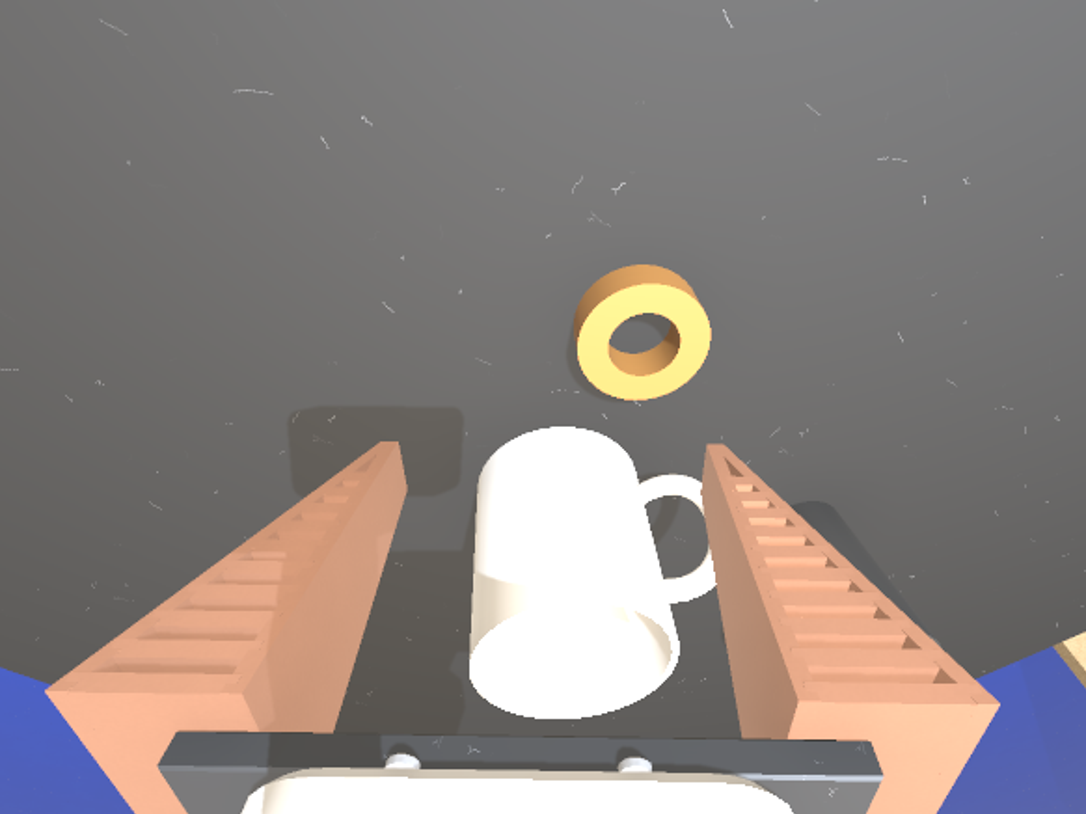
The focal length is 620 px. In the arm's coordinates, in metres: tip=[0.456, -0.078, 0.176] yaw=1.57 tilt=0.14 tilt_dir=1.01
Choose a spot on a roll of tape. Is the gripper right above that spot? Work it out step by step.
Roll of tape: pixel (656, 362)
Spot straight below the gripper: (534, 275)
Gap right in the image ≈ 0.053 m
Gap up in the image ≈ -0.040 m
Image right, in the arm's axes = (cos(yaw), sin(yaw)) = (cos(1.57), sin(1.57)) = (0.001, 1.000)
Image up, in the arm's axes = (-sin(yaw), cos(yaw)) = (-1.000, 0.001)
Move = gap right * image right + gap up * image up = 0.053 * (0.001, 1.000) + (-0.040) * (-1.000, 0.001) = (0.040, 0.053) m
Goal = tip + move = (0.456, -0.078) + (0.040, 0.053) = (0.496, -0.025) m
Distance to move = sqrt(0.040^2 + 0.053^2) = 0.066 m
Lined up (within 0.02 m)? 0.066 >= 0.02, so no
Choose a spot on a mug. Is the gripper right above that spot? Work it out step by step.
Mug: pixel (572, 552)
Spot straight below the gripper: (534, 275)
Gap right in the image ≈ 0.008 m
Gap up in the image ≈ -0.084 m
Image right, in the arm's axes = (cos(yaw), sin(yaw)) = (cos(1.57), sin(1.57)) = (0.001, 1.000)
Image up, in the arm's axes = (-sin(yaw), cos(yaw)) = (-1.000, 0.001)
Move = gap right * image right + gap up * image up = 0.008 * (0.001, 1.000) + (-0.084) * (-1.000, 0.001) = (0.084, 0.008) m
Goal = tip + move = (0.456, -0.078) + (0.084, 0.008) = (0.540, -0.070) m
Distance to move = sqrt(0.084^2 + 0.008^2) = 0.084 m
Lined up (within 0.02 m)? 0.084 >= 0.02, so no
